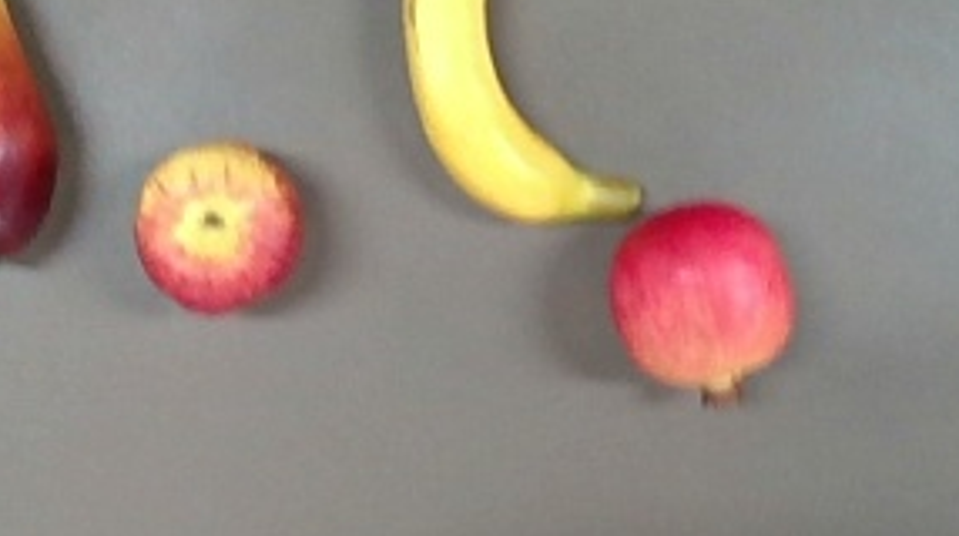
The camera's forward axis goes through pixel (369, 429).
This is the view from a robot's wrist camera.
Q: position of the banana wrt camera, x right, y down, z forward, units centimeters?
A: (3.6, -17.2, 53.7)
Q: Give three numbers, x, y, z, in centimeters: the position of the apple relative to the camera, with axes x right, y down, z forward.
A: (-6.1, -8.2, 52.9)
